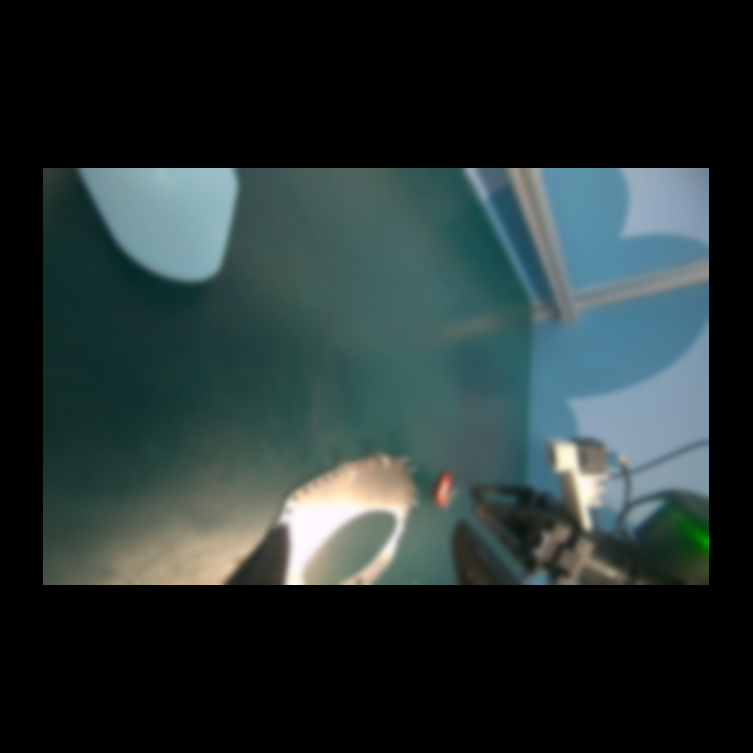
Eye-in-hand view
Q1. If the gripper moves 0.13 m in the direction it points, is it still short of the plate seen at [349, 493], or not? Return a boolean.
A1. false

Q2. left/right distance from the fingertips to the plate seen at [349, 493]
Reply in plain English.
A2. Maybe 0.018 m to the left.

